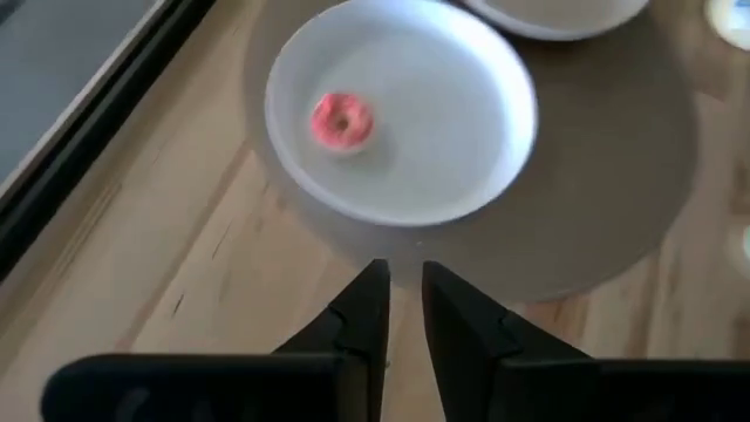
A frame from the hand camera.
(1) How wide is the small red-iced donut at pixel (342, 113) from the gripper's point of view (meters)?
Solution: 0.044 meters
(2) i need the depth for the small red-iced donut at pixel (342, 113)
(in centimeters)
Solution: 28.1 centimeters
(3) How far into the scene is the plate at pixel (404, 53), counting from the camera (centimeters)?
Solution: 32.1 centimeters
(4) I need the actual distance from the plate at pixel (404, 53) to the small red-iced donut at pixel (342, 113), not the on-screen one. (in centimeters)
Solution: 8.8 centimeters
